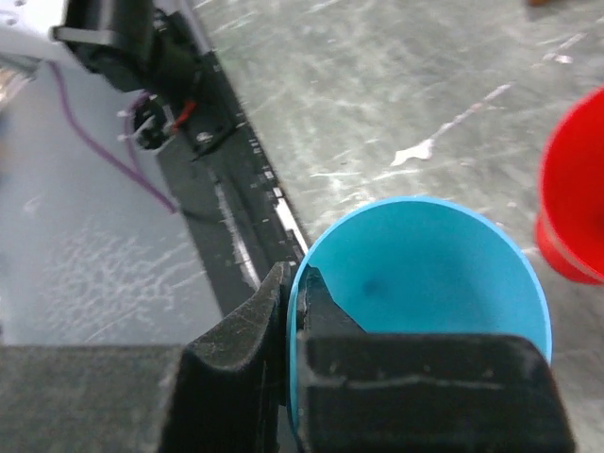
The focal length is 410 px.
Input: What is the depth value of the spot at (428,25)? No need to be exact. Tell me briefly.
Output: I'd estimate 36 centimetres.
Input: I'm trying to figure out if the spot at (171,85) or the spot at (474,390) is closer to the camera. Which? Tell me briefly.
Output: The spot at (474,390), by the look of it.
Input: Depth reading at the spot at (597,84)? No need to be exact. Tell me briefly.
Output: I'd say 29 centimetres.
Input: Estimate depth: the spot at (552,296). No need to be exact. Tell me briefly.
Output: 29 centimetres.
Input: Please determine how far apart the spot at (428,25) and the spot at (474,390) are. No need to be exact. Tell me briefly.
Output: 39 centimetres
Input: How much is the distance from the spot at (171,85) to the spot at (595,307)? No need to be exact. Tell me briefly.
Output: Roughly 44 centimetres in a straight line.
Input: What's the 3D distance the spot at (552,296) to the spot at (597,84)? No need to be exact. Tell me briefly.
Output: That's roughly 16 centimetres.
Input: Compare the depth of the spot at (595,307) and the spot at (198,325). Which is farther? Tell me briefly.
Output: Farther: the spot at (198,325)
